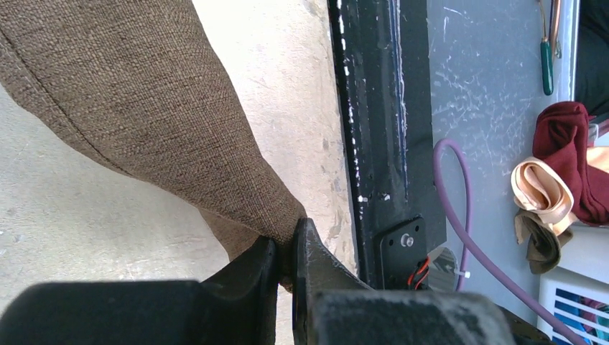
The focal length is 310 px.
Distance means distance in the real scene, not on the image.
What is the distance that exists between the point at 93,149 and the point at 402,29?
0.265 meters

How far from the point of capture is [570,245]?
1.674 ft

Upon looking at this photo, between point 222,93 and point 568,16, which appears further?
point 568,16

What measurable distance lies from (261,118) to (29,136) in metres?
0.121

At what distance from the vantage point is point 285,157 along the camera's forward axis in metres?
0.226

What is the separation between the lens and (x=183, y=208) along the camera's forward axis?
18.7 centimetres

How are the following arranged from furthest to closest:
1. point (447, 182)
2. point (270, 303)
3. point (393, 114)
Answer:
point (447, 182) → point (393, 114) → point (270, 303)

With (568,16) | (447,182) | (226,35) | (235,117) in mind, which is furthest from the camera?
(568,16)

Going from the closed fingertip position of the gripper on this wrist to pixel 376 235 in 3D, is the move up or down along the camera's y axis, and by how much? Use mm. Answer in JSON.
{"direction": "down", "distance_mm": 31}

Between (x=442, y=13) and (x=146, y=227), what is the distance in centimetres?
32.9

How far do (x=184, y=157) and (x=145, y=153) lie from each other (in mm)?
13

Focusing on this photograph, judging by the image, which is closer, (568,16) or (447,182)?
(447,182)

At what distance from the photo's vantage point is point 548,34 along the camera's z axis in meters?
0.463

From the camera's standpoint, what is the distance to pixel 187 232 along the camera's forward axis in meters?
0.190

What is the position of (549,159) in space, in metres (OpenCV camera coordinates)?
(0.348, -0.024, 0.441)

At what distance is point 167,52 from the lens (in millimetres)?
100

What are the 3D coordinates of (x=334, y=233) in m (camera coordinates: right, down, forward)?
(0.021, 0.049, 0.263)

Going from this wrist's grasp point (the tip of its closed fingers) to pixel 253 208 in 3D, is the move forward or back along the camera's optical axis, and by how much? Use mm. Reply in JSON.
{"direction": "back", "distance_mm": 31}

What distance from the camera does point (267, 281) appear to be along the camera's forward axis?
0.272ft

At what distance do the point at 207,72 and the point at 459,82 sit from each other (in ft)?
1.036

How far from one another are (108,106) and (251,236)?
7.4cm

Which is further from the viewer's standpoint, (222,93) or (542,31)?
(542,31)

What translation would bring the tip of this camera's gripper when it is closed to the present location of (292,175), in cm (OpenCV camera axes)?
(-0.5, -2.5, 8.4)

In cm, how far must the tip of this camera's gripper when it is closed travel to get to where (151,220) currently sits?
8.8

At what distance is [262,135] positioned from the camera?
0.214m

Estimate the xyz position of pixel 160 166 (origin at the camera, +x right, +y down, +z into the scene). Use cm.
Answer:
(-5.3, -0.3, 10.9)

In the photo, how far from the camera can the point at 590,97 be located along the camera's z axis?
2.069ft
